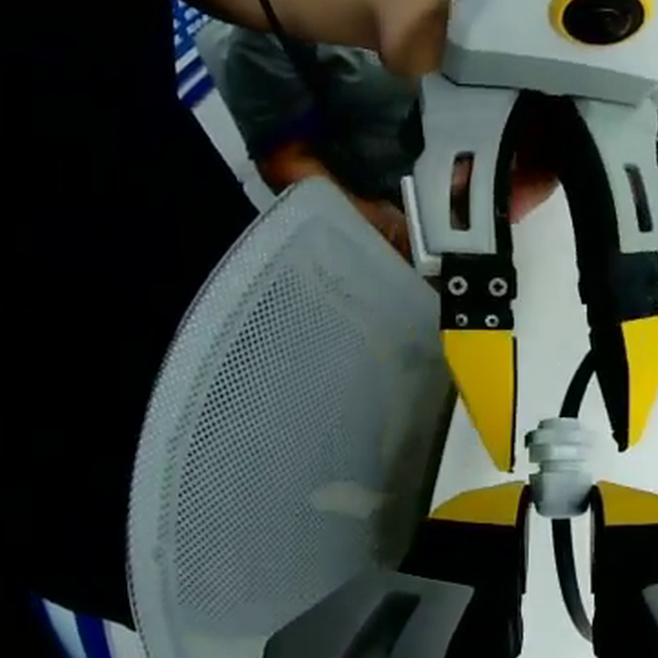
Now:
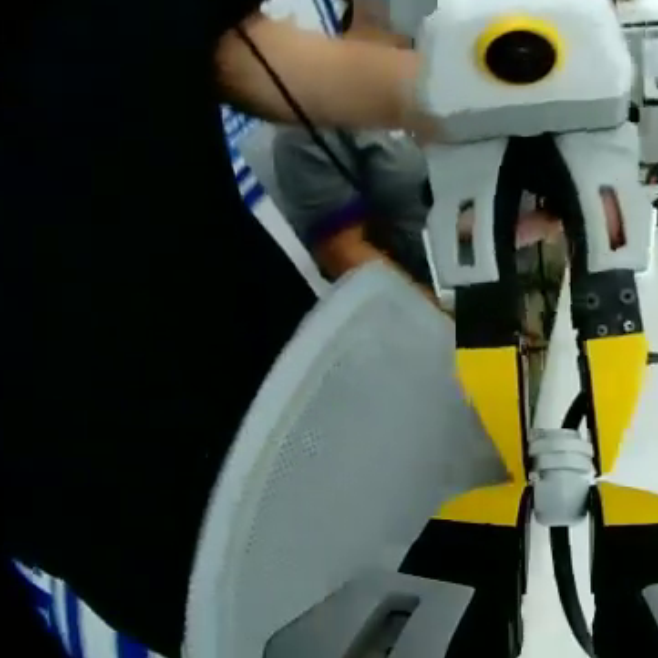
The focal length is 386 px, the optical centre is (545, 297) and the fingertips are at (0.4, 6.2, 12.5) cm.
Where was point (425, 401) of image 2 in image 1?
[362, 333]
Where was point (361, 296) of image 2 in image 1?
[304, 213]
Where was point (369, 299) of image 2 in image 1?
[310, 218]
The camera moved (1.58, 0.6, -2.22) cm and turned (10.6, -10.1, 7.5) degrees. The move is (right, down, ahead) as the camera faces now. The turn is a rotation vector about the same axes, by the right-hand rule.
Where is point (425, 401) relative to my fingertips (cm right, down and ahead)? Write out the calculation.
Match in image 1: (362, 333)
Lens distortion: too large to triangulate
Depth by eye: about 28.2 cm
Right of the camera: about -9.3 cm
Down from the camera: about 8.1 cm
Offset = (right, down, depth) - fingertips = (-9.3, 8.1, 28.2) - (0.4, 6.2, 12.5) = (-9.7, 1.9, 15.7) cm
Would the fingertips close on that exact spot? no
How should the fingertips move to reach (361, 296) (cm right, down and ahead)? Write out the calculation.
Match in image 1: (304, 213)
Lens distortion: too large to triangulate
Depth by eye: about 24.7 cm
Right of the camera: about -12.8 cm
Down from the camera: about -0.1 cm
Offset = (right, down, depth) - fingertips = (-12.8, -0.1, 24.7) - (0.4, 6.2, 12.5) = (-13.2, -6.3, 12.2) cm
Would the fingertips close on that exact spot? no
